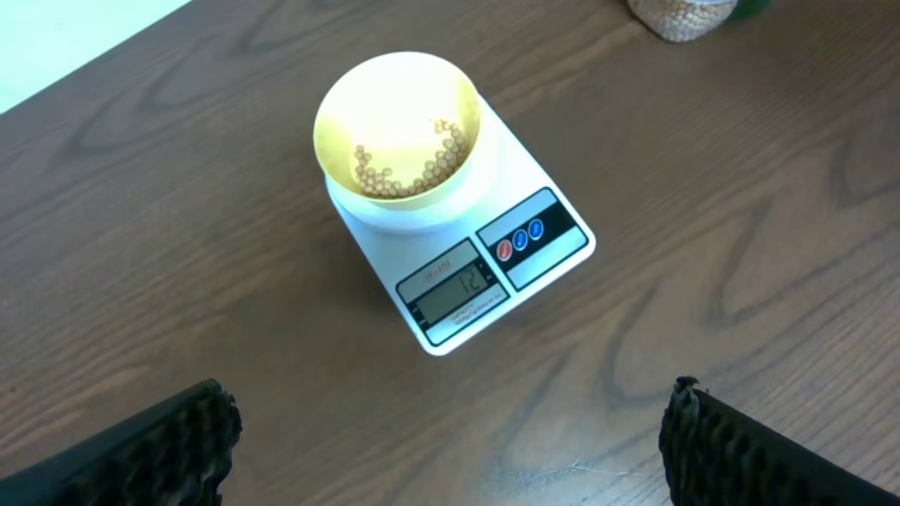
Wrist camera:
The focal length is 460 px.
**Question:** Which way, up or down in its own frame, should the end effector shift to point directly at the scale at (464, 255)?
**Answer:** down

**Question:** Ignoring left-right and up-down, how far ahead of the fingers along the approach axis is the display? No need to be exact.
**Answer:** 9 inches

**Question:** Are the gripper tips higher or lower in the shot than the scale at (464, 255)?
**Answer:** lower

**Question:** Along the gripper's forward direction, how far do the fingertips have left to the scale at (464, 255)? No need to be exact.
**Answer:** 9 inches

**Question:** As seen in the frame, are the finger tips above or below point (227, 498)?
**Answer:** above

